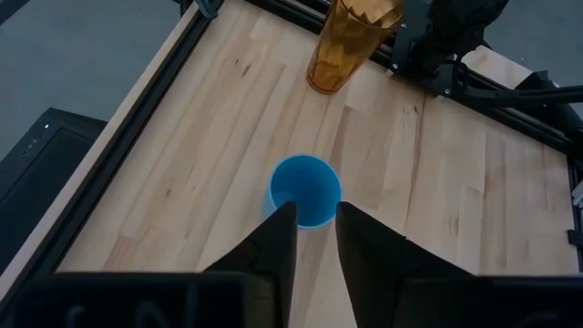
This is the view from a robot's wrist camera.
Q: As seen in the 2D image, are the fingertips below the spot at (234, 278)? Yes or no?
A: No.
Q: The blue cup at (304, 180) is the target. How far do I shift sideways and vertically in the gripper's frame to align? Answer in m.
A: Move 0.002 metres to the right and 0.082 metres down.
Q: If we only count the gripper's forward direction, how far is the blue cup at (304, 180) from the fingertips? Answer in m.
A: 0.233 metres from the fingertips.
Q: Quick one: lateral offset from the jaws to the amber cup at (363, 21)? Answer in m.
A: It comes to 0.070 metres to the right.
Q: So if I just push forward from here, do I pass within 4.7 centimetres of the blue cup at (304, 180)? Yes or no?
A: no
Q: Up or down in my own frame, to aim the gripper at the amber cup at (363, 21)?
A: It's up.
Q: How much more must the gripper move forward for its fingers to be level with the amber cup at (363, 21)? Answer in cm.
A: That'd be 28.5 centimetres.
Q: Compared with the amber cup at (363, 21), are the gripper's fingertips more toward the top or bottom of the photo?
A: The gripper's fingertips are nearer the bottom of the photo than the amber cup at (363, 21).
